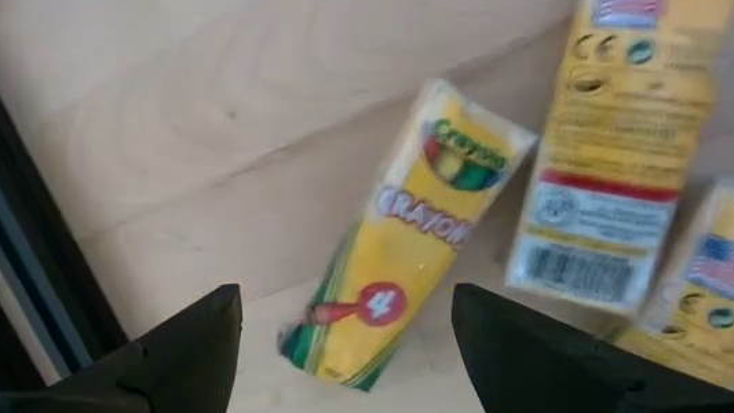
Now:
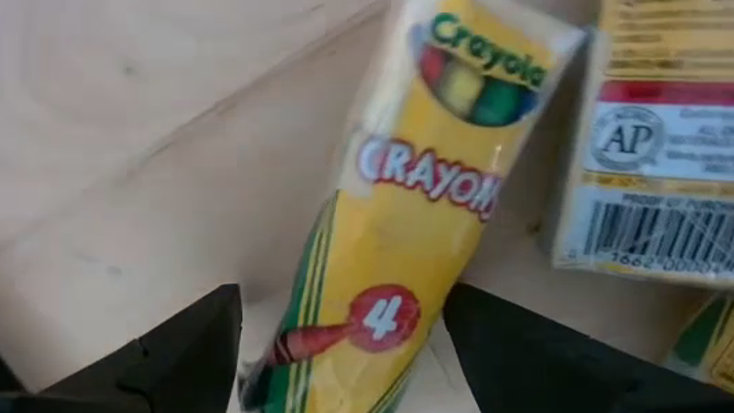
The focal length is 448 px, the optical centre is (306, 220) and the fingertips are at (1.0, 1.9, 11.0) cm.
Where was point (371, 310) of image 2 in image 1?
[373, 297]
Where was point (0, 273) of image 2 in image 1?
[118, 240]
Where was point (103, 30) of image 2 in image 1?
[218, 87]
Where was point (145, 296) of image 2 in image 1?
[217, 269]
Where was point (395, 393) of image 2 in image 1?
[384, 356]
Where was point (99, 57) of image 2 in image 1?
[212, 104]
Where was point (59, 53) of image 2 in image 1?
[186, 97]
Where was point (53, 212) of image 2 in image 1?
[161, 203]
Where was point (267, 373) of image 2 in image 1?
[299, 330]
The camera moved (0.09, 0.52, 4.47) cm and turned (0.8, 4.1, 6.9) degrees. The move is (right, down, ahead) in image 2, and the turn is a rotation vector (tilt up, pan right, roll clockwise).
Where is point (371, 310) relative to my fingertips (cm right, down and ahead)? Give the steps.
Match in image 1: (373, 297)
Lens distortion: small
Without the rotation = (373, 297) rotated by (-0.8, -4.1, -6.9) degrees = (350, 296)
Shift in x = 350 - 371 = -21 px
Pixels from centre = 350 - 306 = 44 px
Depth = (focal length * move right - pixels from centre * move ahead) / shift = (448 * 0.09 - 44 * 4.47) / (-21) = (40.32 - 196.68) / (-21) = -156.36 / (-21) = 7.4 cm
Right of the camera = (x - centre x) * depth / focal length = (371 - 306) * 7.4 / 448 = 1.1 cm
Down from the camera = (y - centre y) * depth / focal length = (310 - 220) * 7.4 / 448 = 1.5 cm
Offset = (right, down, depth) - fingertips = (1.1, 1.5, 7.4) - (1.0, 1.9, 11.0) = (0.1, -0.4, -3.6) cm
Would the fingertips close on that exact spot? maybe
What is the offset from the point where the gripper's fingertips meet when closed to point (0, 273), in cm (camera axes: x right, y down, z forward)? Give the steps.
Match in image 1: (118, 240)
Lens distortion: small
Without the rotation = (118, 240) rotated by (-0.8, -4.1, -6.9) degrees = (83, 272)
Shift in x = 83 - 0 = 83 px
Pixels from centre = 83 - 306 = -223 px
Depth = (focal length * move right - pixels from centre * move ahead) / shift = (448 * 0.09 - (-223) * 4.47) / 83 = (40.32 - (-996.81)) / 83 = 1037.13 / 83 = 12.5 cm
Right of the camera ~ -8.7 cm
Down from the camera ~ 1.5 cm
Offset = (right, down, depth) - fingertips = (-8.7, 1.5, 12.5) - (1.0, 1.9, 11.0) = (-9.7, -0.4, 1.5) cm
Would the fingertips close on that exact spot? no
